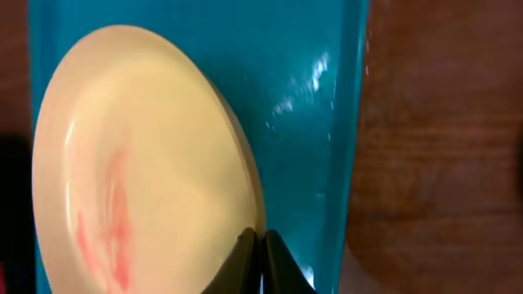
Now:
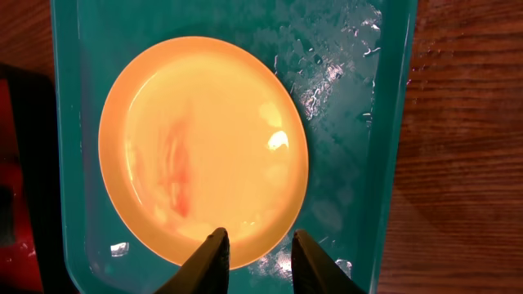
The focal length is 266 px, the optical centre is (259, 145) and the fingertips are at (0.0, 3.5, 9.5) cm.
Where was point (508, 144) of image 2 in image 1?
[425, 218]
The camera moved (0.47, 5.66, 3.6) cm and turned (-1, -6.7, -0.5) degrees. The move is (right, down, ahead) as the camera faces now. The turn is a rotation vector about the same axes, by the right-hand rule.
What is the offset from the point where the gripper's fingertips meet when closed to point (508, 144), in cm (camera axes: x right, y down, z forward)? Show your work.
Match in image 1: (425, 218)
Lens distortion: small
Corrected for the turn = (425, 218) rotated by (1, 6.7, 0.5) degrees = (470, 221)
Shift in y = 221 − 144 = 77 px
Pixels from centre = 221 − 145 = 76 px
Depth = (focal length × move down − pixels from centre × move ahead) / shift = (266 × 5.66 − 76 × 3.6) / 77 = (1505.56 − 273.6) / 77 = 1231.96 / 77 = 16.0 cm
Right of the camera ≈ 15.2 cm
Down from the camera ≈ -0.1 cm
Offset = (right, down, depth) − fingertips = (15.2, -0.1, 16.0) − (0.0, 3.5, 9.5) = (15.2, -3.6, 6.5) cm
Between the fingers? no
